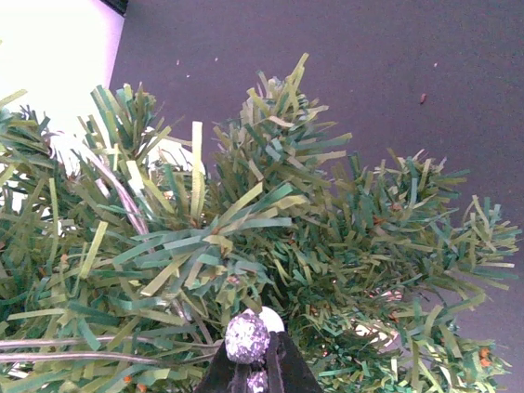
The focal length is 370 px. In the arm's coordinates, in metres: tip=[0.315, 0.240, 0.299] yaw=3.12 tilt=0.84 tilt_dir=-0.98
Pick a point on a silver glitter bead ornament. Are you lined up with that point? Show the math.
Silver glitter bead ornament: at (250, 337)
Going straight down, the gripper lands at: (353, 330)
Gap right in the picture ≈ 0.012 m (measured in the arm's xy plane; from this camera angle, the point appears left of the landing spot)
Gap up in the picture ≈ 0.005 m
Picture right, in the arm's axes = (cos(yaw), sin(yaw)) = (cos(3.12), sin(3.12)) = (-1.000, 0.022)
Picture up, in the arm's axes = (-sin(yaw), cos(yaw)) = (-0.022, -1.000)
Move = gap right × picture right + gap up × picture up = 0.012 × (-1.000, 0.022) + 0.005 × (-0.022, -1.000) = (-0.012, -0.005) m
New position = tip + move = (0.315, 0.240) + (-0.012, -0.005) = (0.303, 0.235) m
Distance to move = √((-0.012)² + (-0.005)²) = 0.013 m
Lined up (within 0.02 m)? 0.013 < 0.02, so yes
